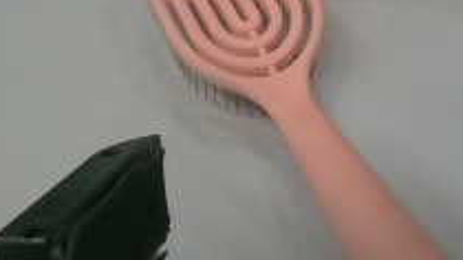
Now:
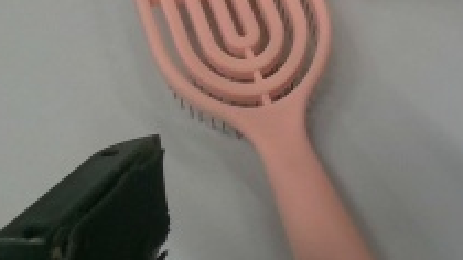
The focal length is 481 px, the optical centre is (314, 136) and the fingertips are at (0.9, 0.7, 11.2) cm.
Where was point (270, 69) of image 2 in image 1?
[273, 45]
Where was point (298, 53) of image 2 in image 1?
[296, 31]
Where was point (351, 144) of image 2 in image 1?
[355, 112]
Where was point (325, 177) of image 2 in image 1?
[334, 131]
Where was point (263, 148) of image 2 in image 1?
[273, 108]
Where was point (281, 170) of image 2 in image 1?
[292, 124]
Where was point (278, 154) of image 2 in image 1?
[288, 111]
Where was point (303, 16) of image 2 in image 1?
[297, 1]
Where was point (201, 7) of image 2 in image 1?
[207, 1]
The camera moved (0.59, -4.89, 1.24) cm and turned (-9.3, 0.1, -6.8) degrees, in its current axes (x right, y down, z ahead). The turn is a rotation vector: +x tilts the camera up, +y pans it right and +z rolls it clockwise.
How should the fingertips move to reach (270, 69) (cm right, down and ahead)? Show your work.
Match in image 1: (273, 45)
Lens distortion: small
With the camera's turn undone = (273, 45) rotated by (9.3, -0.1, 6.8) degrees = (287, -44)
Disparity in y = -44 - 69 = -113 px
Pixels from centre = -44 - 136 = -180 px
Depth = (focal length · move down - pixels from centre · move ahead) / disparity = (481 · (-4.89) - (-180) · 1.24) / (-113) = (-2352.09 - (-223.2)) / (-113) = -2128.89 / (-113) = 18.8 cm
Right of the camera = (x - centre x) · depth / focal length = (270 - 314) · 18.8 / 481 = -1.7 cm
Down from the camera = (y - centre y) · depth / focal length = (69 - 136) · 18.8 / 481 = -2.6 cm
From the fingertips = (right, down, depth) - fingertips = (-1.7, -2.6, 18.8) - (0.9, 0.7, 11.2) = (-2.6, -3.3, 7.6) cm
Would the fingertips close on that exact spot? no
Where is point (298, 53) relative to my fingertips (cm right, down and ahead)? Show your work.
Match in image 1: (296, 31)
Lens distortion: small
With the camera's turn undone = (296, 31) rotated by (9.3, -0.1, 6.8) degrees = (312, -56)
Disparity in y = -56 - 53 = -109 px
Pixels from centre = -56 - 136 = -192 px
Depth = (focal length · move down - pixels from centre · move ahead) / disparity = (481 · (-4.89) - (-192) · 1.24) / (-109) = (-2352.09 - (-238.08)) / (-109) = -2114.01 / (-109) = 19.4 cm
Right of the camera = (x - centre x) · depth / focal length = (298 - 314) · 19.4 / 481 = -0.6 cm
Down from the camera = (y - centre y) · depth / focal length = (53 - 136) · 19.4 / 481 = -3.3 cm
From the fingertips = (right, down, depth) - fingertips = (-0.6, -3.3, 19.4) - (0.9, 0.7, 11.2) = (-1.5, -4.0, 8.2) cm
Would the fingertips close on that exact spot? no
